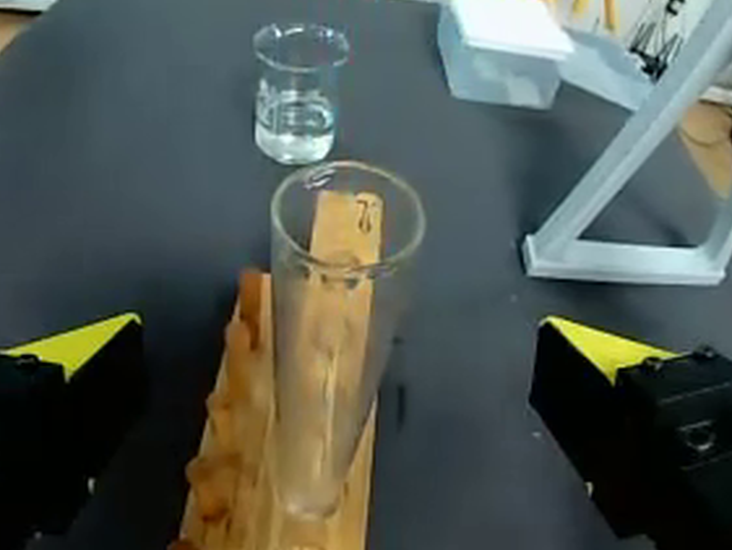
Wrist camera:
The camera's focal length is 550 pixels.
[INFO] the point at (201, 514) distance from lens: 21 cm
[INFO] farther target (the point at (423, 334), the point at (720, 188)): the point at (720, 188)
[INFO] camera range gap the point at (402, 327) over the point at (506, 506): 6 cm
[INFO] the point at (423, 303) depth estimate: 32 cm
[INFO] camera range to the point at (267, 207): 35 cm
